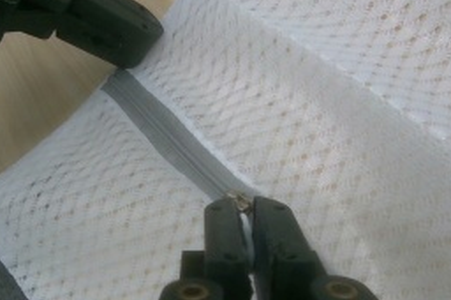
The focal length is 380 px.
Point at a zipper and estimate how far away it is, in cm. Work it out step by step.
Pixel: (162, 131)
Edges: (164, 158), (189, 130)
Size in the image = √((189 - 164)² + (158 - 130)²) = 38 px
Real size ≈ 1.6 cm
Depth = focal length · real size / size in the image = 380 · 1.6 / 38 = 16.0 cm
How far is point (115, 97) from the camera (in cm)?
18.0
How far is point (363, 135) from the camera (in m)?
0.137
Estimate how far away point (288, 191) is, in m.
0.144
